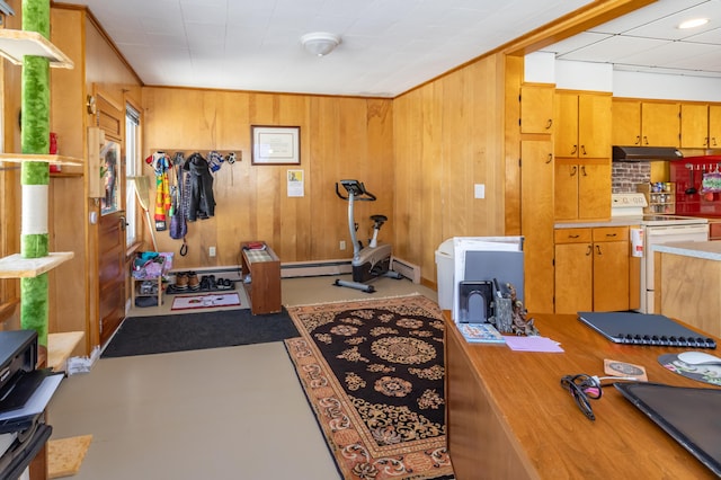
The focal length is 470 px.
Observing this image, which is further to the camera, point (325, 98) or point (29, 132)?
point (325, 98)

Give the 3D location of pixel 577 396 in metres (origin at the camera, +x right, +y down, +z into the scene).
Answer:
(0.59, 0.42, 1.29)

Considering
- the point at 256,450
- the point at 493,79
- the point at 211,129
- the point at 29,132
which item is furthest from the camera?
the point at 211,129

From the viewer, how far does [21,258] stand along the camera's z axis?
1999 millimetres

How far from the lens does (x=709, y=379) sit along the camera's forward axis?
4.43ft

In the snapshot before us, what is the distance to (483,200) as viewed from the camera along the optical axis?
4.81 metres

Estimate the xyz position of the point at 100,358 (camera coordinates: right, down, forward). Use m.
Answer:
(-2.03, 0.93, 3.71)

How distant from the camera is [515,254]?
6.79ft

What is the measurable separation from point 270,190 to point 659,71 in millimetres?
5072

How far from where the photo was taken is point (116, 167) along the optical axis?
4.51 m

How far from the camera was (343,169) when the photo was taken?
712 cm

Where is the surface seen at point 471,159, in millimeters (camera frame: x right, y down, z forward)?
(1174, -852, 5012)

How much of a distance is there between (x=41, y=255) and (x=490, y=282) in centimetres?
192

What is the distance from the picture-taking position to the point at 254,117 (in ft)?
21.8

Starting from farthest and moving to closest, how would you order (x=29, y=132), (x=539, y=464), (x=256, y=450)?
(x=256, y=450) > (x=29, y=132) > (x=539, y=464)

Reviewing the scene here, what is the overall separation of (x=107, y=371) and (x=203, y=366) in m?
0.68

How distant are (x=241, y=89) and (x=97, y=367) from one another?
423 centimetres

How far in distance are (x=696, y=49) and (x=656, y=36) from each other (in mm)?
733

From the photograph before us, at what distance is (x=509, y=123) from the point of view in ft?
14.5

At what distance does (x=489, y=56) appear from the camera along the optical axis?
15.0 feet

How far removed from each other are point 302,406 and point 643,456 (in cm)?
221

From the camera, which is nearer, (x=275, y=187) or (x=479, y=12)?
(x=479, y=12)

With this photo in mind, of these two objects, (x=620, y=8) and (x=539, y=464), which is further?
(x=620, y=8)
